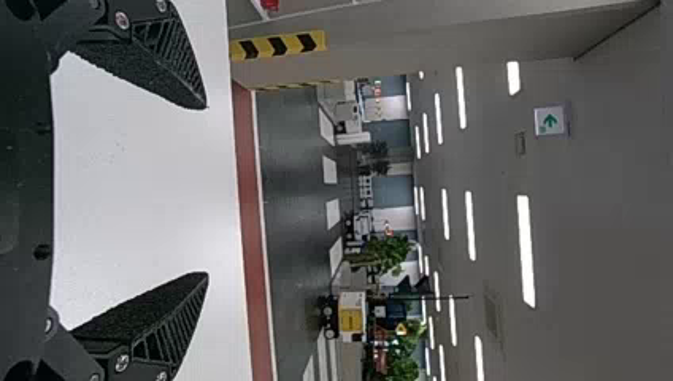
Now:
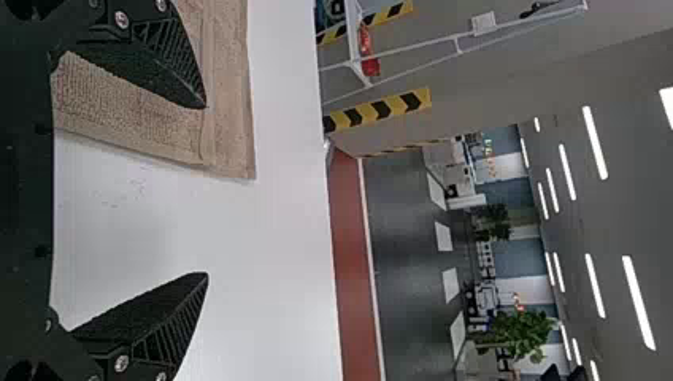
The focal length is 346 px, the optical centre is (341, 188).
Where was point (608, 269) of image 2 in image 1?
[456, 201]
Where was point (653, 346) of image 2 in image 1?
[474, 258]
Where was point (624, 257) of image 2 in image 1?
[467, 192]
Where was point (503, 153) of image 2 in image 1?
[391, 94]
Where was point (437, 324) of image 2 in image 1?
[318, 248]
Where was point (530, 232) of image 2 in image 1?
[405, 169]
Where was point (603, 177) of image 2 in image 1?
[463, 126]
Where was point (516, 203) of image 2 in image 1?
[396, 143]
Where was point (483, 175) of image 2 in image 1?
[370, 114]
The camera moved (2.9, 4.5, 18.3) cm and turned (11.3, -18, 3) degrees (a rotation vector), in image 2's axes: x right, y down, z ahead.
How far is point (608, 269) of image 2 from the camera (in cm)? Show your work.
Match in image 1: (456, 201)
Lens distortion: small
With the camera's turn undone = (456, 201) rotated by (-11.3, 18, -3) degrees = (605, 270)
Parallax in x = 605 - 608 = -3 px, too small to triangulate
Depth ≈ 592.9 cm
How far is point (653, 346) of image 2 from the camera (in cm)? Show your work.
Match in image 1: (474, 258)
Lens distortion: small
With the camera's turn undone = (474, 258) rotated by (-11.3, 18, -3) degrees = (645, 345)
Parallax in x = 645 - 653 = -8 px, too small to triangulate
Depth ≈ 464.0 cm
